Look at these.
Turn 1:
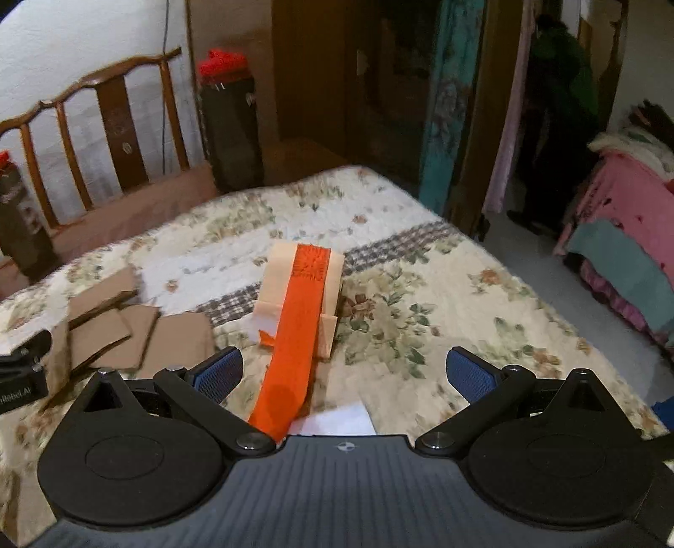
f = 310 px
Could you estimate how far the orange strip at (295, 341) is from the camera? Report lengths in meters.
about 0.181 metres
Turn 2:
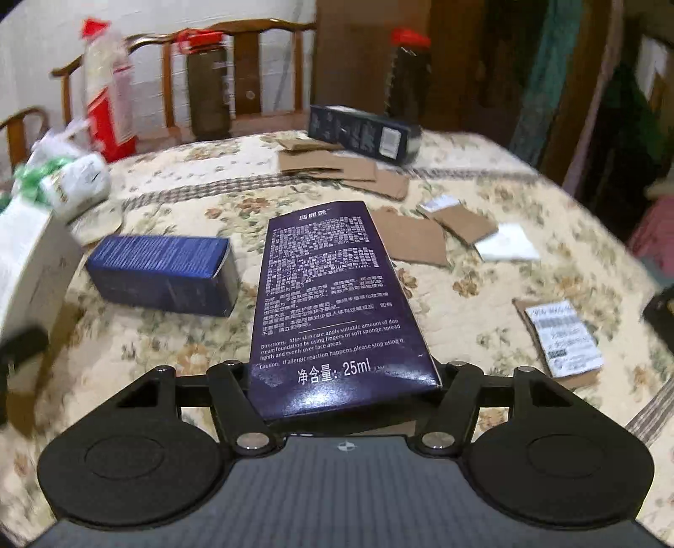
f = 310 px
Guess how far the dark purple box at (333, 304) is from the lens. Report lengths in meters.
about 0.107 metres
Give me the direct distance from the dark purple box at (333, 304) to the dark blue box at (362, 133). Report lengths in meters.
about 0.293 metres
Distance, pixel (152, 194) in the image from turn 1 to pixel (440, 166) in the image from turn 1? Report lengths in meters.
about 0.819 metres
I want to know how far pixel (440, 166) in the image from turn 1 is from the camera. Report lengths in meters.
about 0.920 metres
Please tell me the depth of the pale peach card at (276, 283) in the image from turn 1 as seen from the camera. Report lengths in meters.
about 0.204 metres
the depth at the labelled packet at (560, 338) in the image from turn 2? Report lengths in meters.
about 0.173 metres
